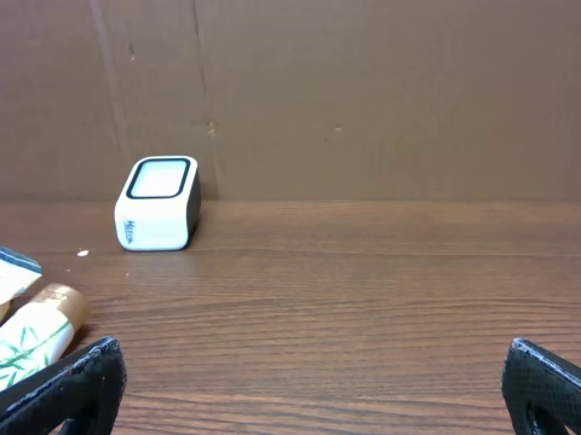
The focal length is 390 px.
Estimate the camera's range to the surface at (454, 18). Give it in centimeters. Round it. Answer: 52 cm
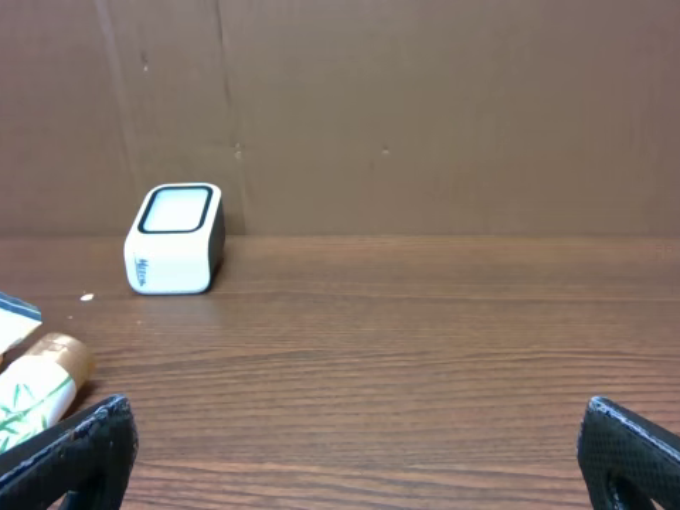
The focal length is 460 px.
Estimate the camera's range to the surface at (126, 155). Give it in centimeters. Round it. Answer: 62 cm
